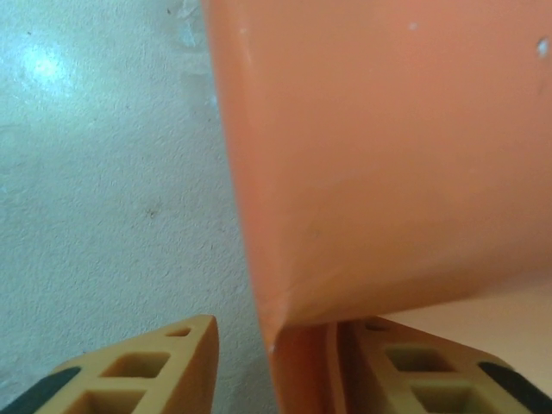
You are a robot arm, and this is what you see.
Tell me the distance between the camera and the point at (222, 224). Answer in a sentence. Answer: Its depth is about 11.4 cm.
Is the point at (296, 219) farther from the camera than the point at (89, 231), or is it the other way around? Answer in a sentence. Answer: My answer is the point at (89, 231).
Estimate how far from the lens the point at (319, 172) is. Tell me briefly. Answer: Roughly 9.0 cm.
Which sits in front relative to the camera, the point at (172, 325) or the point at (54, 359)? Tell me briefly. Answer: the point at (172, 325)
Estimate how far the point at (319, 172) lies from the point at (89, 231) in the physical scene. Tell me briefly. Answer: Around 8.2 cm.
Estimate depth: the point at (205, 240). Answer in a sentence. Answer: The point at (205, 240) sits about 11.3 cm away.
